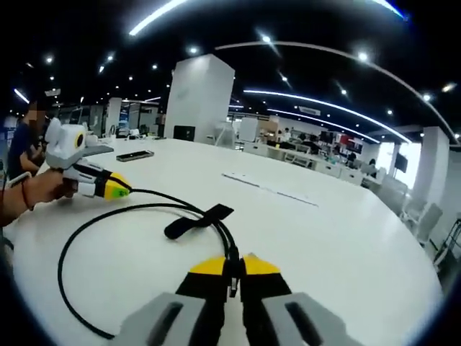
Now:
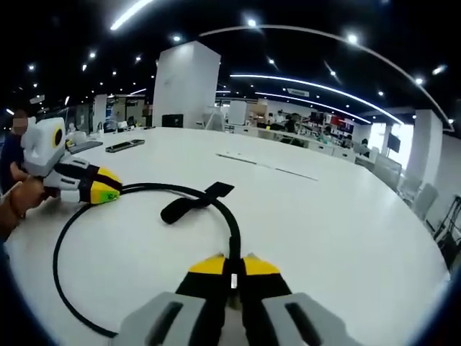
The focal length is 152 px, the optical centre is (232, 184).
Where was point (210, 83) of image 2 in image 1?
[223, 98]
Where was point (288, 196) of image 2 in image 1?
[284, 222]
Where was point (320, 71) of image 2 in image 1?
[332, 89]
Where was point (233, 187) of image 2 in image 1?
[232, 210]
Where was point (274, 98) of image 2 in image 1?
[285, 115]
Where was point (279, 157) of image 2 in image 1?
[283, 180]
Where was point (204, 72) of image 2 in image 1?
[218, 86]
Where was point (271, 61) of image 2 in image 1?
[284, 78]
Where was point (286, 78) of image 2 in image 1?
[298, 96]
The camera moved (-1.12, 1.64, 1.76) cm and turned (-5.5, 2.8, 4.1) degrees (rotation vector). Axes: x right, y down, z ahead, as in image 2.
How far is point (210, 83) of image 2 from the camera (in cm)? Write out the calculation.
Match in image 1: (223, 98)
Lens distortion: too large to triangulate
Depth by eye ≈ 287.7 cm
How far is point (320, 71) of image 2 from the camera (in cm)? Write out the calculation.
Match in image 1: (332, 89)
Lens distortion: too large to triangulate
Depth by eye ≈ 278.4 cm
